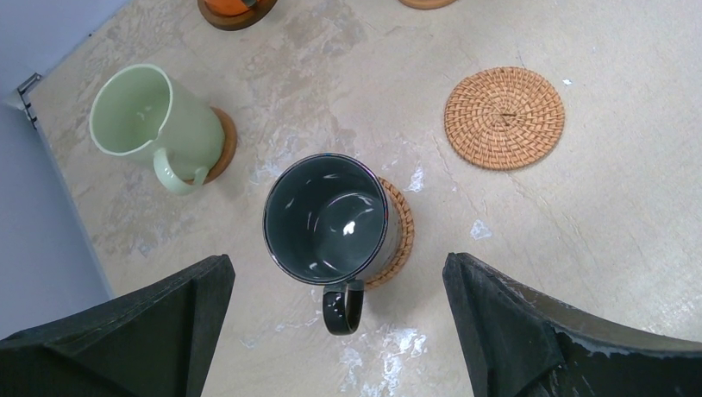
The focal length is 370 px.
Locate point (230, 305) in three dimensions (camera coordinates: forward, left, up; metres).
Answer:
(0.358, 0.116, -0.104)

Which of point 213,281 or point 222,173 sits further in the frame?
point 222,173

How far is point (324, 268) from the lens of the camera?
323 mm

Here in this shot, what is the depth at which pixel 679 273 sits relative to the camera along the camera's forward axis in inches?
10.35

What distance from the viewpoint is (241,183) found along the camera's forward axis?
38.6 centimetres

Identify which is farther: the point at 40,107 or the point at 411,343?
the point at 40,107

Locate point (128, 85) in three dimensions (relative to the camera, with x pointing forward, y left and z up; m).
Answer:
(0.345, 0.206, 0.104)

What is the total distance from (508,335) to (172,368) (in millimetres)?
91

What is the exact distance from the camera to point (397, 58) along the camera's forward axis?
36.9 centimetres

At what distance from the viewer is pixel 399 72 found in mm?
365

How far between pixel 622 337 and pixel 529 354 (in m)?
0.02

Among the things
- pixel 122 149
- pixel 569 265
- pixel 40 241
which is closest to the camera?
pixel 569 265

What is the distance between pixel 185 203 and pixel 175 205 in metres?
0.01

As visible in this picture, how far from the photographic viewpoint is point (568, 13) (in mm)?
331

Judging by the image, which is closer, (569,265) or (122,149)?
(569,265)

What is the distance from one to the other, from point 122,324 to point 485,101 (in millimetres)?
321

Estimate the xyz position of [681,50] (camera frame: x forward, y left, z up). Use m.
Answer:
(0.297, -0.272, 0.122)

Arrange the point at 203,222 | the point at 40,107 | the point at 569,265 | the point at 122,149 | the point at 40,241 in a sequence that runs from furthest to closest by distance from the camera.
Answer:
the point at 40,107
the point at 40,241
the point at 203,222
the point at 122,149
the point at 569,265

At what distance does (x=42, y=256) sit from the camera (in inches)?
15.82

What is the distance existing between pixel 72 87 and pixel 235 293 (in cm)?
37.8

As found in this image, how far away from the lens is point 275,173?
0.38m

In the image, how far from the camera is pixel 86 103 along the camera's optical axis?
1.576 ft

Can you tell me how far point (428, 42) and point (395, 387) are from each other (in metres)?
0.32
